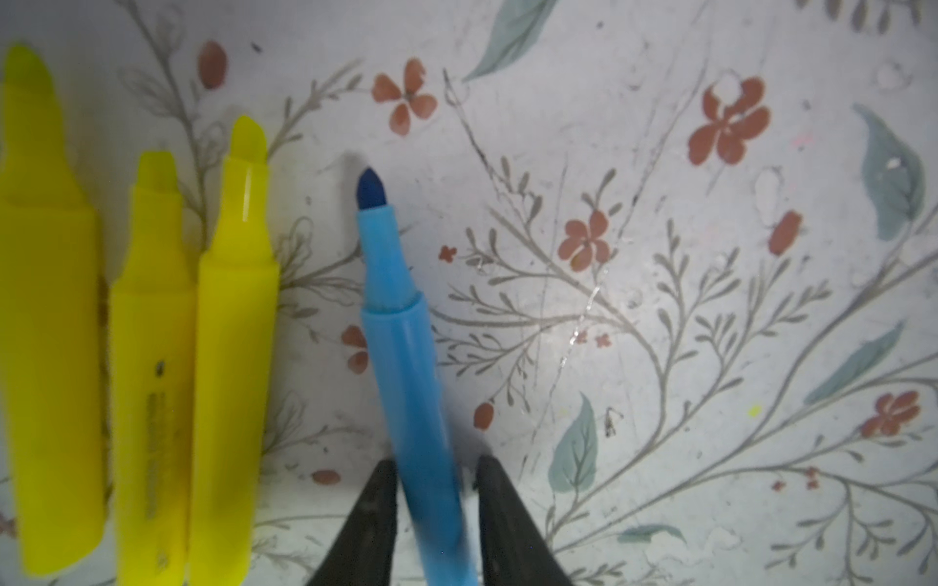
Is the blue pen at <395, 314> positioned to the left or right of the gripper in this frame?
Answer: From what I can see, left.
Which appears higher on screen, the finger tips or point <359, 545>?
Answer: In the image, the finger tips appear higher than point <359, 545>.
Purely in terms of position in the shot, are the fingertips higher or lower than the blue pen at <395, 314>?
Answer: The fingertips are lower in the shot.
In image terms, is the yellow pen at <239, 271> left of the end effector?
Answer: yes
